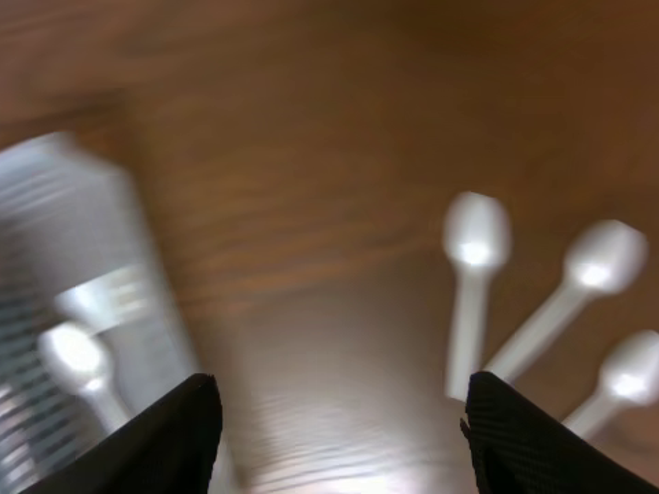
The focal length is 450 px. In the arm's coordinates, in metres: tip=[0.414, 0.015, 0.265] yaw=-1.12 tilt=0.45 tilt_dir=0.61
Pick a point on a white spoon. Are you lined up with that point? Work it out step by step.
White spoon: at (606, 255)
Going straight down, the gripper lands at: (361, 291)
Error right in the image: about 0.195 m
Error up in the image: about 0.030 m
Image right, in the arm's axes = (cos(yaw), sin(yaw)) = (cos(-1.12), sin(-1.12)) = (0.436, -0.900)
Image up, in the arm's axes = (-sin(yaw), cos(yaw)) = (0.900, 0.436)
Move = error right * image right + error up * image up = 0.195 * (0.436, -0.900) + 0.030 * (0.900, 0.436) = (0.112, -0.162) m
Goal = tip + move = (0.414, 0.015) + (0.112, -0.162) = (0.526, -0.147) m
Distance to move = sqrt(0.112^2 + (-0.162)^2) = 0.197 m
Lined up (within 0.02 m)? 0.197 >= 0.02, so no
